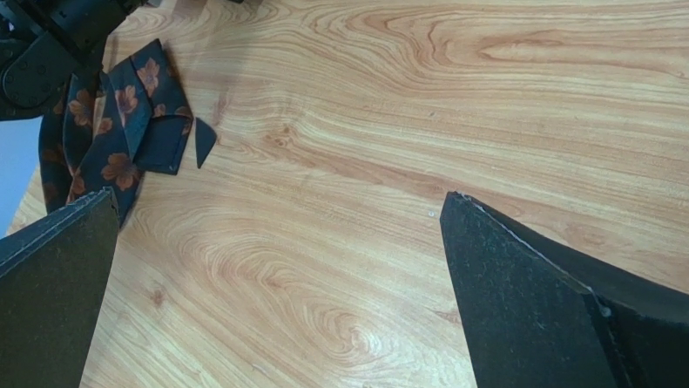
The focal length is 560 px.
I'd like to know how much farther the spot at pixel (x=429, y=333) is than the spot at pixel (x=64, y=293) from where the camera is. I need it in m. Relative to the camera, the spot at pixel (x=429, y=333) is deeper than the spot at pixel (x=64, y=293) by 0.21 metres.
Please compute the straight-line distance between the spot at pixel (x=608, y=241) and the spot at pixel (x=429, y=333). I need it in m. As the crow flies, the spot at pixel (x=608, y=241) to the spot at pixel (x=429, y=333) is 0.10 metres.
Give the 3D distance separating the spot at pixel (x=64, y=293) and the spot at pixel (x=258, y=343). I need it in m. The actual distance between the spot at pixel (x=64, y=293) and the spot at pixel (x=258, y=343) is close to 0.28 metres.
